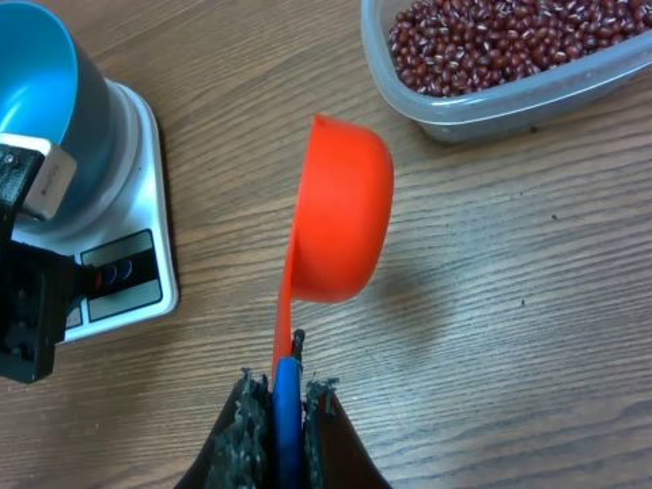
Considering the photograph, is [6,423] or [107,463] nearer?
[107,463]

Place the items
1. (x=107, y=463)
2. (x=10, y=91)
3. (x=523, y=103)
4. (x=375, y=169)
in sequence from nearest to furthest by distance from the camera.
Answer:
(x=375, y=169)
(x=523, y=103)
(x=107, y=463)
(x=10, y=91)

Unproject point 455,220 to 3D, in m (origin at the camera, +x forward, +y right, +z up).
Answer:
(0.279, 0.080, 0.015)

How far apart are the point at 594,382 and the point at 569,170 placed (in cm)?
11.9

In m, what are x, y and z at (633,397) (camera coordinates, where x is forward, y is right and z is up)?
(0.230, 0.154, -0.077)

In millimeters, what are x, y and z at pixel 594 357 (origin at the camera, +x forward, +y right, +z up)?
(239, 140, -60)

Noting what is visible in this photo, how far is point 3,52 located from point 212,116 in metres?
0.171

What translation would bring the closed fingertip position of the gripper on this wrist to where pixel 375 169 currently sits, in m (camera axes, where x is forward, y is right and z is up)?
(0.035, 0.020, 0.056)

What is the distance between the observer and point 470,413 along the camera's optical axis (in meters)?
0.249

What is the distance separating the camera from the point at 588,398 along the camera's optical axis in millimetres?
235

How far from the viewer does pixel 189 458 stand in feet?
0.944

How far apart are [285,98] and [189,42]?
0.123 metres

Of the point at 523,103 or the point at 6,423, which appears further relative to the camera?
the point at 6,423

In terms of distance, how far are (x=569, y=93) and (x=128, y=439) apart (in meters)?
0.343

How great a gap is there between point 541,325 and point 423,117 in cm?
13.1

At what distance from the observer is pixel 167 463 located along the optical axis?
291mm

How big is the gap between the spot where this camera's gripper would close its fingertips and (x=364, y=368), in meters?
0.183

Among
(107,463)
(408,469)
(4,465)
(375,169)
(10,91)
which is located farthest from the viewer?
(10,91)

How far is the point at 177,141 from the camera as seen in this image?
36.0 centimetres

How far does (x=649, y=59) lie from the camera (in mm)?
207

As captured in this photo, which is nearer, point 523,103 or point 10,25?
point 523,103

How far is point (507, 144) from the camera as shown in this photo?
0.282 meters

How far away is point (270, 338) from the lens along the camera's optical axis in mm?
293

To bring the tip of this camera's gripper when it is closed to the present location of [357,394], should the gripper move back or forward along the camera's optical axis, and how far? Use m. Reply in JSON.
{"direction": "forward", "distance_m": 0.173}

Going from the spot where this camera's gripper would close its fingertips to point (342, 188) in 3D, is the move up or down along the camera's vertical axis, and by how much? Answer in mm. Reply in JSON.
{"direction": "up", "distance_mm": 50}

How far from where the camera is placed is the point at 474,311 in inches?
10.30

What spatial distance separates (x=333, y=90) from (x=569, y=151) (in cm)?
16.3
